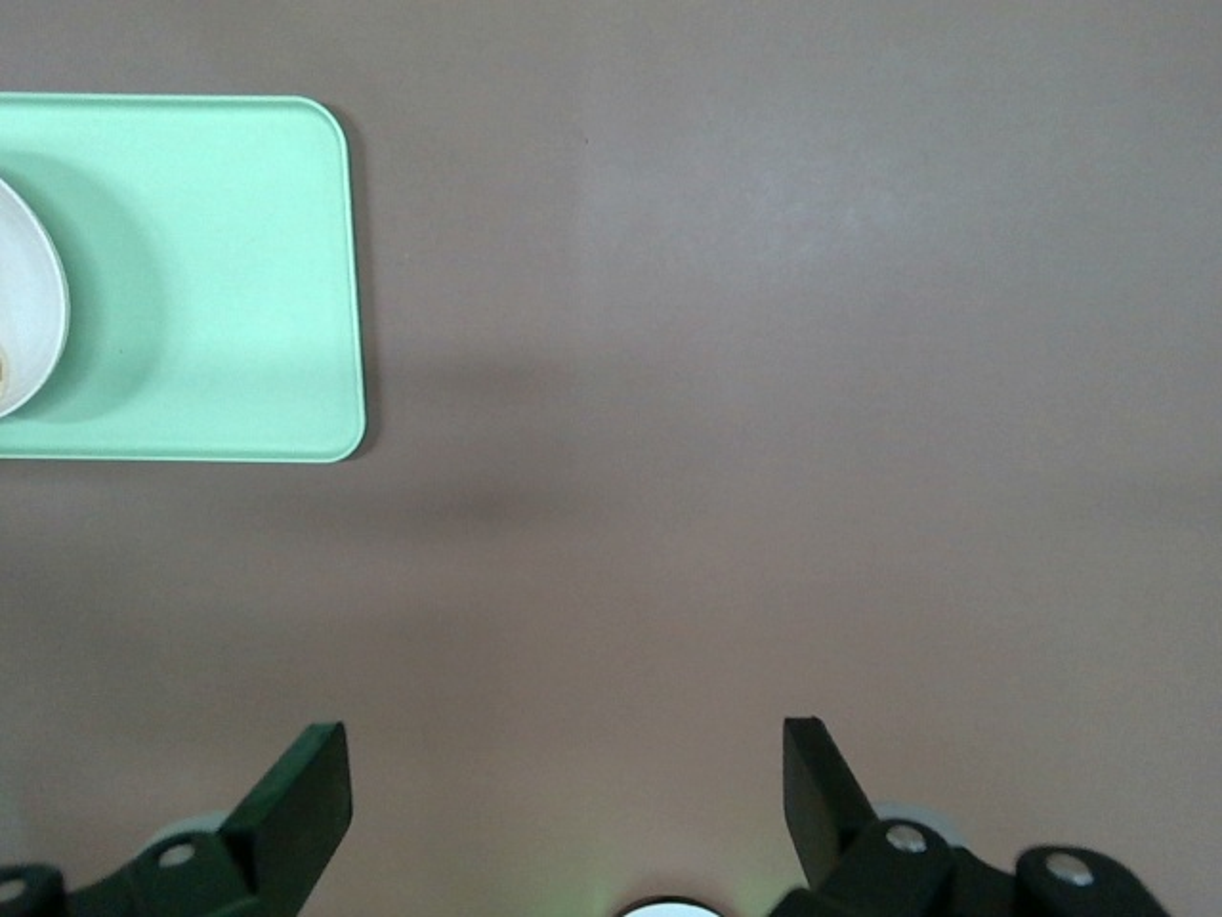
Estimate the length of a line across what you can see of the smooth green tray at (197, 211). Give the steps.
True size ≈ 26.8 cm
Edge pixels: (182, 98), (182, 459)
Size in pixels = 459 - 98 = 361 px
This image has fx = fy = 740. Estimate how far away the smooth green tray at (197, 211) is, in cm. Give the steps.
Distance = focal length · true size / size in pixels = 740 · 26.8 / 361 = 54.9 cm
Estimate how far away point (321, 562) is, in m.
0.609
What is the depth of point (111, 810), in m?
0.673
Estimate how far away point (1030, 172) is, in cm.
52.3
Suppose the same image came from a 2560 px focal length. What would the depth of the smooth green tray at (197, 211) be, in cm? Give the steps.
Distance = focal length · true size / size in pixels = 2560 · 26.8 / 361 = 190.0 cm
